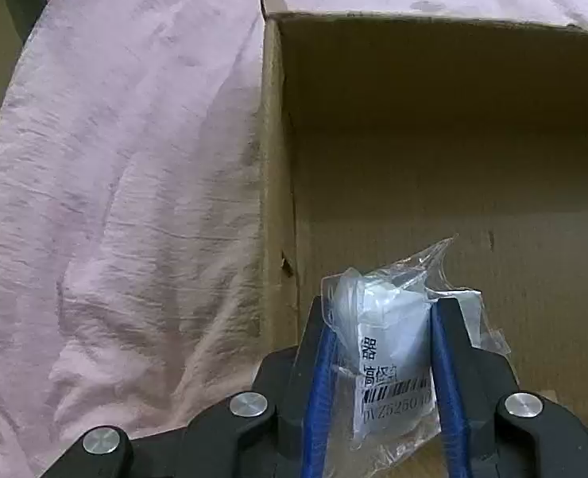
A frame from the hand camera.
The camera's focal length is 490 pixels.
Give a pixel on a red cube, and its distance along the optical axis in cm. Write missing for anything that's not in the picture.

missing

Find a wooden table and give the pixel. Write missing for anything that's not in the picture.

missing

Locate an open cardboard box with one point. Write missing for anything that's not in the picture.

<534, 135>

